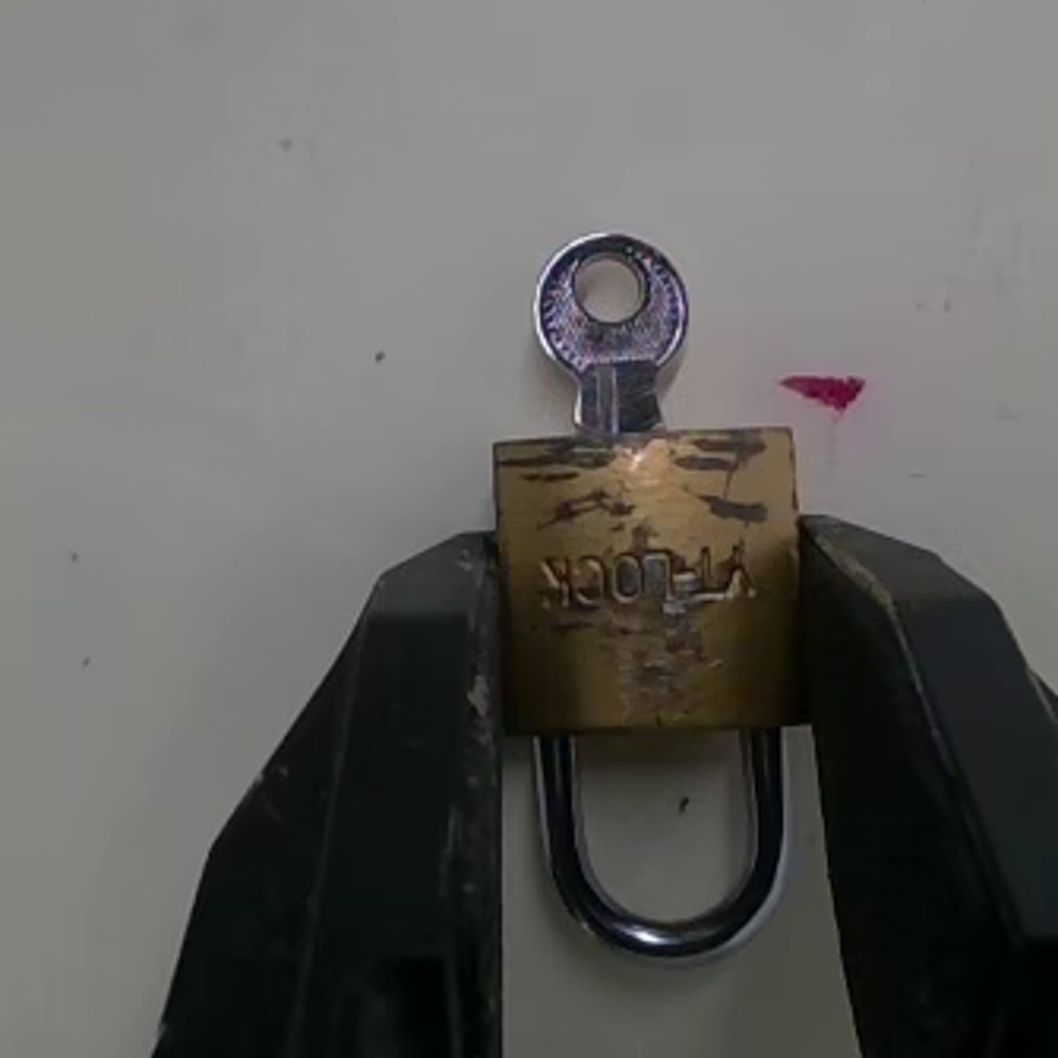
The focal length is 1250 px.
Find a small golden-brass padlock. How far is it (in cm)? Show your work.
Location: (645, 544)
Edge pixels: (645, 435), (651, 729)
Span in pixels = √((651 - 645)² + (729 - 435)²) = 294 px
Physical span ≈ 2.2 cm
Distance from the camera = focal length × physical span / span in pixels = 1250 × 2.2 / 294 = 9.4 cm
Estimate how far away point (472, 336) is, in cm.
11.2
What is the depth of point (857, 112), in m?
0.116
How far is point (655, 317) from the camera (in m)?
0.108
